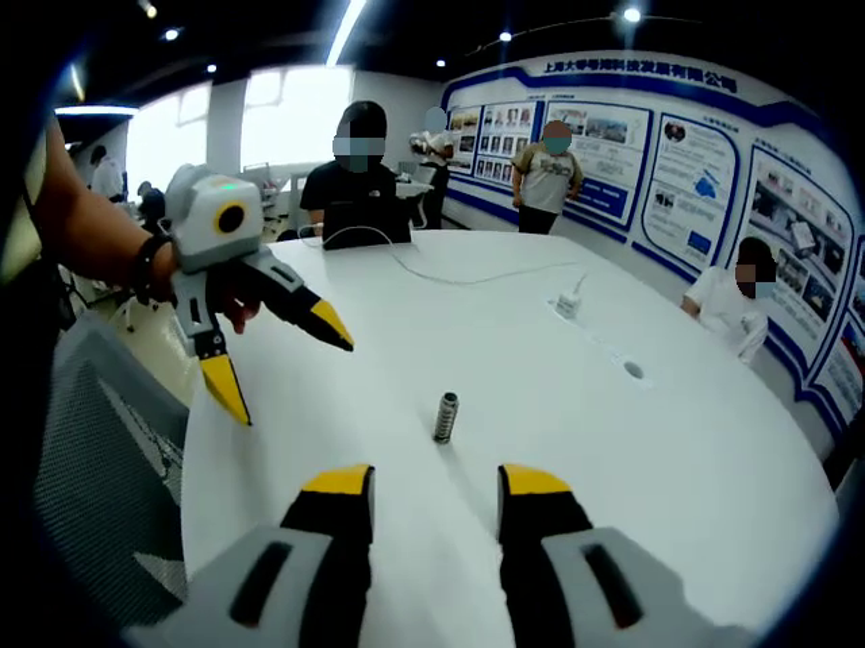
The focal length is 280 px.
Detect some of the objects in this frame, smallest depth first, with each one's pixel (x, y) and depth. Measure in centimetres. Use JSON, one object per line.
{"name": "metal spring", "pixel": [448, 411], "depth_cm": 22.3}
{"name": "white power adapter", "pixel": [568, 305], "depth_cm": 47.0}
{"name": "black laptop", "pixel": [371, 220], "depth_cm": 64.1}
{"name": "blue white wall poster", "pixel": [608, 143], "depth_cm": 162.9}
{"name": "blue white wall poster", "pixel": [506, 128], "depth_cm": 264.9}
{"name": "blue white wall poster", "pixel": [464, 122], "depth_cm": 330.2}

